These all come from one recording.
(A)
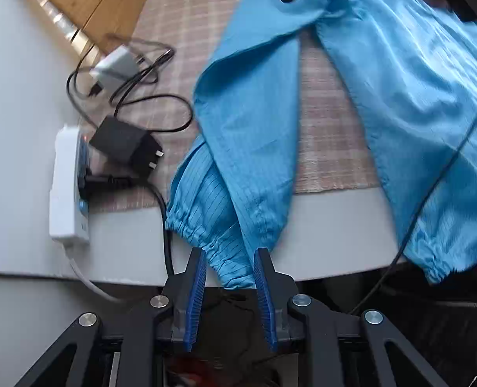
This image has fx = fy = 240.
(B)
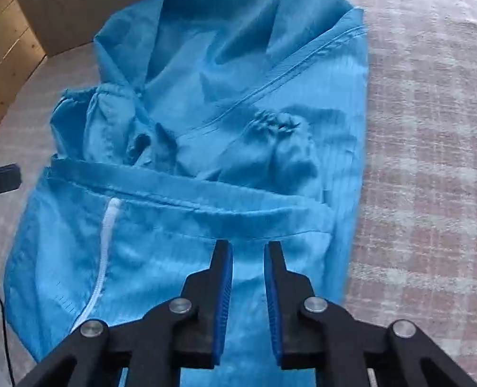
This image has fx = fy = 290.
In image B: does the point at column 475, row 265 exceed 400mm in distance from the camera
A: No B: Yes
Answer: A
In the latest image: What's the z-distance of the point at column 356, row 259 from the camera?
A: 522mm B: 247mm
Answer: B
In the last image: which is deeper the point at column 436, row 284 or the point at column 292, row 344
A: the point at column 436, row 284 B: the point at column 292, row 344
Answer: A
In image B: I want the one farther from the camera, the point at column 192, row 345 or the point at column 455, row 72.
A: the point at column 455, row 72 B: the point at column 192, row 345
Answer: A
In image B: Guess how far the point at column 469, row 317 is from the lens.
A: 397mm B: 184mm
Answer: B
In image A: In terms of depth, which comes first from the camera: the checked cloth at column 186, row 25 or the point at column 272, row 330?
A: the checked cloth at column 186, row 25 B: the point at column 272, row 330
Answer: B
